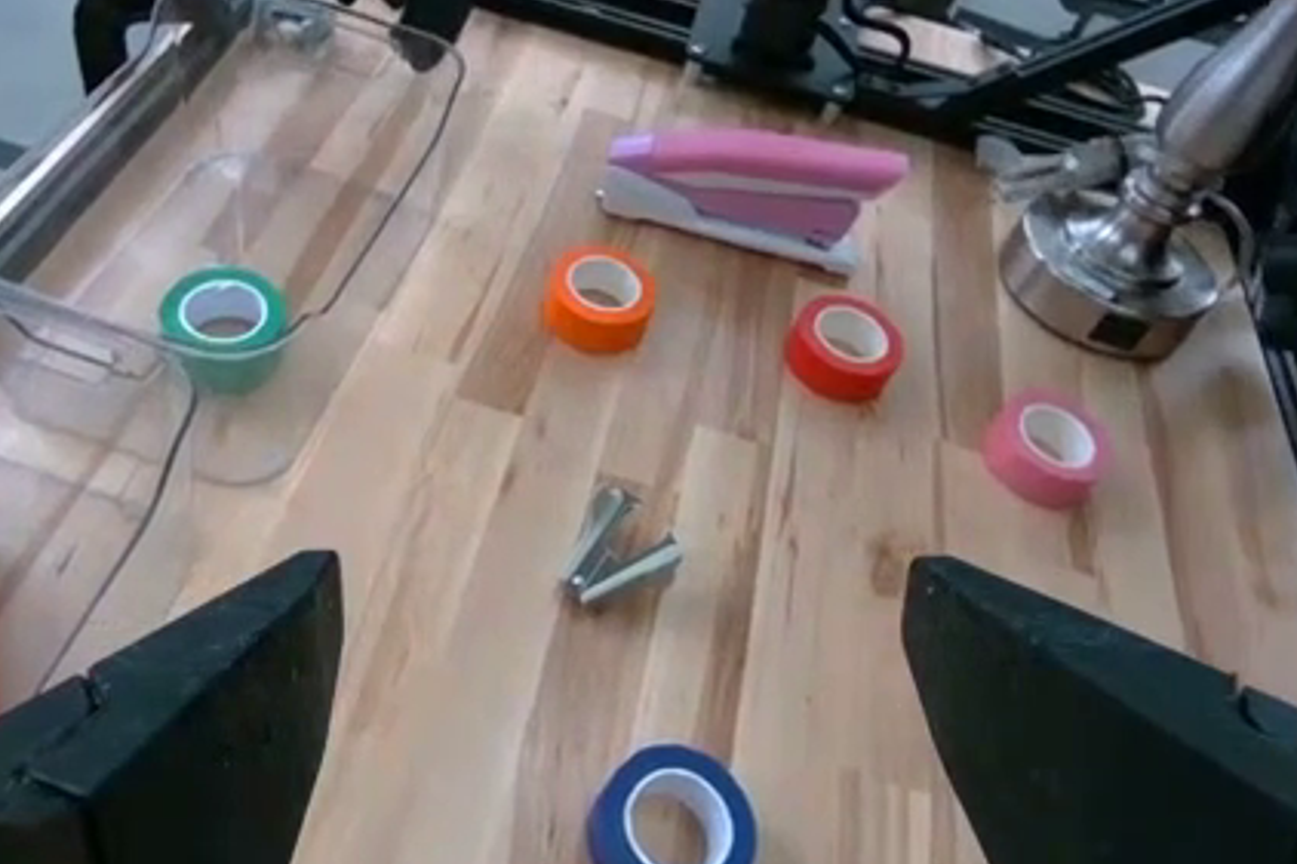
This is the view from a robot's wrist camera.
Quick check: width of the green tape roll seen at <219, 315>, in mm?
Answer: 62
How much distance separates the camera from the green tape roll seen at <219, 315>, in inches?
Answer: 20.4
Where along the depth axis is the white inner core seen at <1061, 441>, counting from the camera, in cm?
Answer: 54.8
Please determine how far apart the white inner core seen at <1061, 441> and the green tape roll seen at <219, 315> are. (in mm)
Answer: 461
